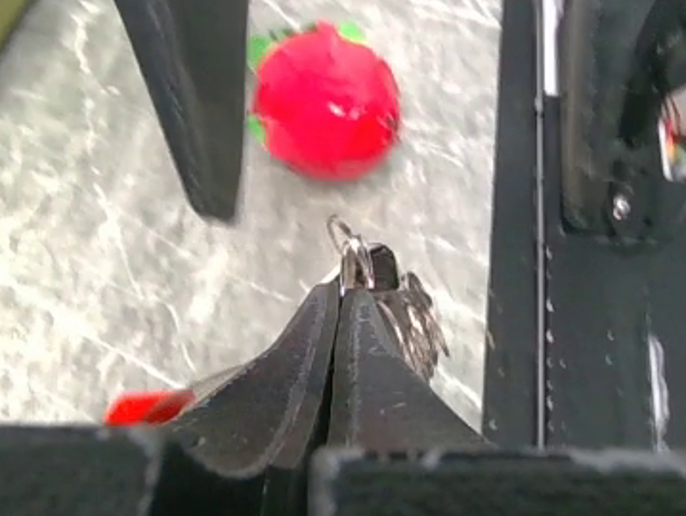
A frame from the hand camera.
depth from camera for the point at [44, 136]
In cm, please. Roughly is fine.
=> 52cm.
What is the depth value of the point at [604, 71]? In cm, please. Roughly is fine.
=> 11cm.
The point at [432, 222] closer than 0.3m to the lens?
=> No.
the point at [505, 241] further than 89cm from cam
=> No.
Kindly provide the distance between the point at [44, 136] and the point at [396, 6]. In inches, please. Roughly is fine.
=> 11in.
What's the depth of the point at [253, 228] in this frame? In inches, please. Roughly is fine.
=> 19in.
